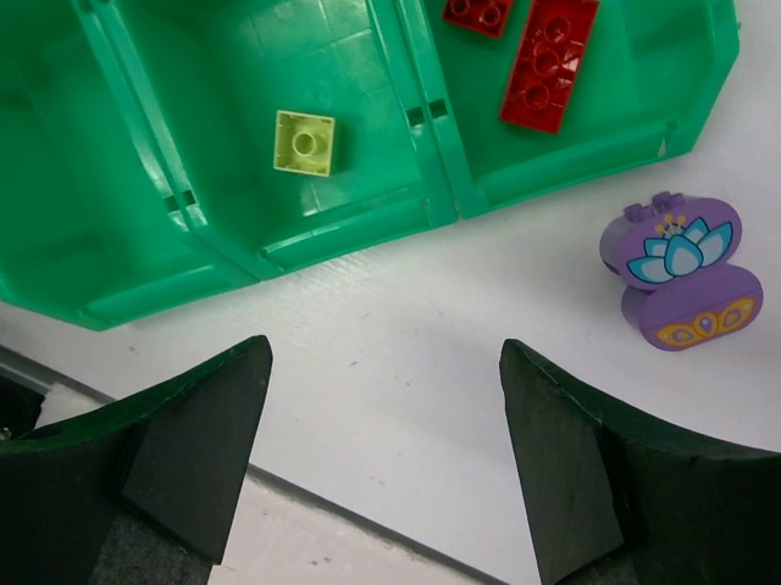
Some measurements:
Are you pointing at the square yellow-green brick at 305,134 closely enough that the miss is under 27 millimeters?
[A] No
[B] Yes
[A]
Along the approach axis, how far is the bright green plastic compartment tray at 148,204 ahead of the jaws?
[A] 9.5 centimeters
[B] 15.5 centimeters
[B]
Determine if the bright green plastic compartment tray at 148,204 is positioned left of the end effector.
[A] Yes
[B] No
[A]
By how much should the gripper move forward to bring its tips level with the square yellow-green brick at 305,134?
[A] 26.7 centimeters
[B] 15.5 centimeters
[B]
